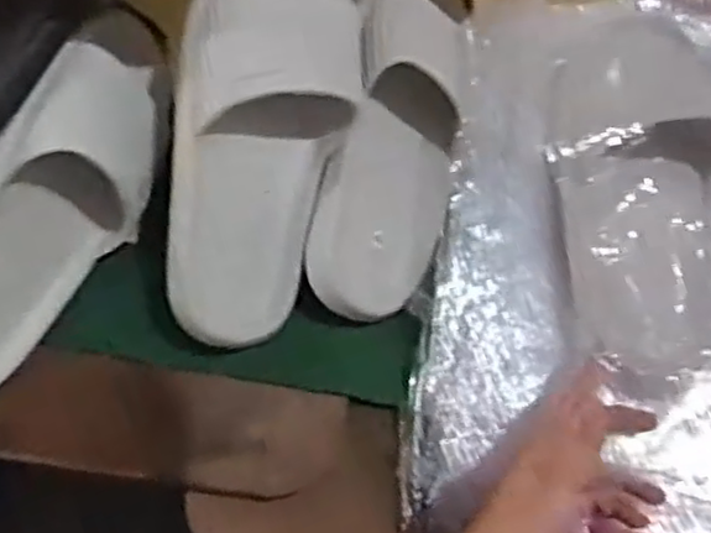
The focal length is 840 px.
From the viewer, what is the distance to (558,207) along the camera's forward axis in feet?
1.822

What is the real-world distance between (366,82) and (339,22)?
43mm

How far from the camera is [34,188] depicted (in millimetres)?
540

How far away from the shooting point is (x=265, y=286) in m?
0.558

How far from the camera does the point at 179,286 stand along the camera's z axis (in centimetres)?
53.8

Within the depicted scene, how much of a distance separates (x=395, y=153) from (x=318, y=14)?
0.113 m

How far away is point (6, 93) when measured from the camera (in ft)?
1.734

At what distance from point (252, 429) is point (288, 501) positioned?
5.1 cm

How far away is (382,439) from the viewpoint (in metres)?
0.552

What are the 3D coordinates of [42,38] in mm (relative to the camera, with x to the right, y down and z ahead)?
(-192, -141, 529)

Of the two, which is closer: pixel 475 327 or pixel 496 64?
pixel 475 327

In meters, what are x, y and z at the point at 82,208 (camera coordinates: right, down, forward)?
(-0.178, -0.039, 0.563)

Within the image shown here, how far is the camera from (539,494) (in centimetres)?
44.4

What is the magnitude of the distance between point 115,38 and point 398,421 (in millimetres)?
332

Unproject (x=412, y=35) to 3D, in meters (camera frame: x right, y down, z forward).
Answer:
(0.041, -0.165, 0.590)

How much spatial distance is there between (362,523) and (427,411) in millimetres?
85

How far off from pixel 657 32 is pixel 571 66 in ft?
0.209

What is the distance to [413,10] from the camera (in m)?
0.591

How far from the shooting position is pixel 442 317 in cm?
53.2
